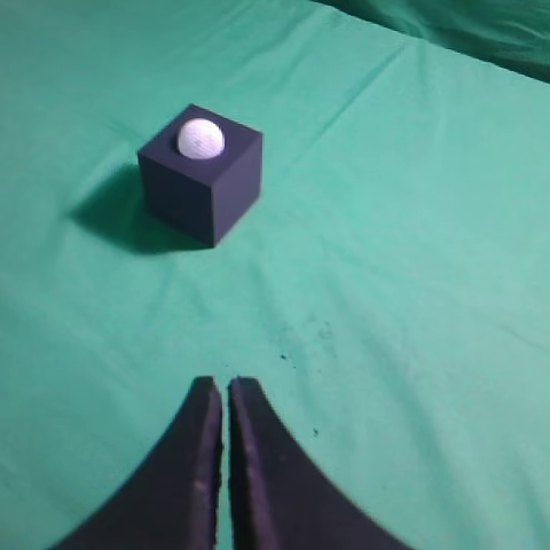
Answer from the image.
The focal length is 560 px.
**Question:** Before I do anything, I need to know how wide the cube at (210, 190) is.
**Answer:** Roughly 11.8 cm.

**Question:** Looking at the ball at (201, 138), how wide is it?
**Answer:** Best guess: 4.0 cm.

